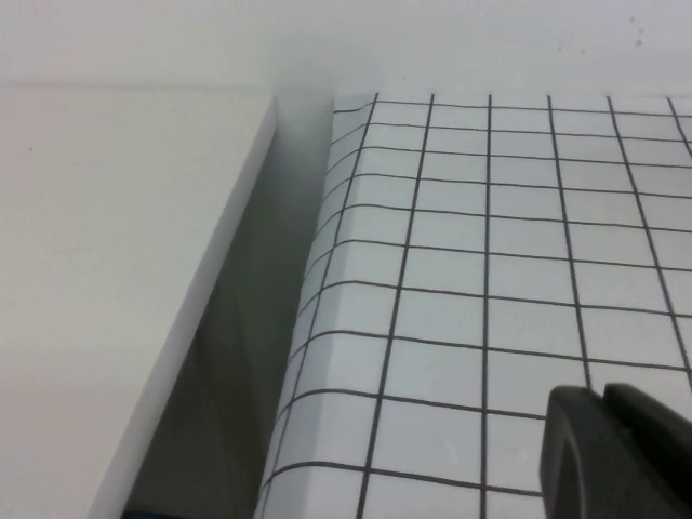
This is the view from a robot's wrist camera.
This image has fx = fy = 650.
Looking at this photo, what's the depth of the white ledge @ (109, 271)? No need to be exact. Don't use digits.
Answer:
Four hundred six millimetres.
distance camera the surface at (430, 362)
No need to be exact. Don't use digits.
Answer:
Three hundred thirty-seven millimetres.
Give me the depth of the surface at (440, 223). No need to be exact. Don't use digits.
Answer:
Four hundred thirty millimetres.
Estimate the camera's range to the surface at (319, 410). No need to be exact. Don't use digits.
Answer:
Three hundred eighteen millimetres.
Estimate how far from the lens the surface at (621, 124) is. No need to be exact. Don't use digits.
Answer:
Five hundred twenty-four millimetres.
